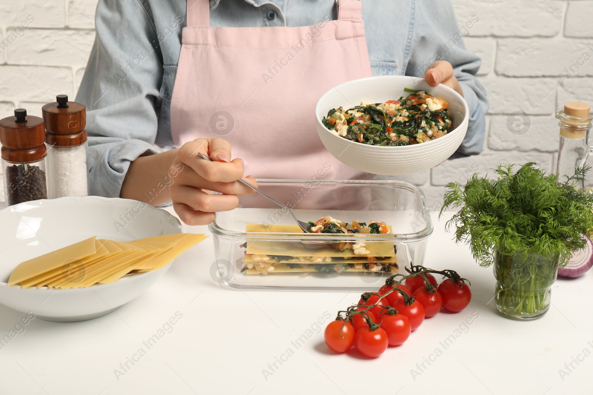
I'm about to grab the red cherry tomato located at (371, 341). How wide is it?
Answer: 3.0 cm
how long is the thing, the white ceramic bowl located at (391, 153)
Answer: 14.3 cm
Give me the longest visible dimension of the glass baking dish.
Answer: 22.4 cm
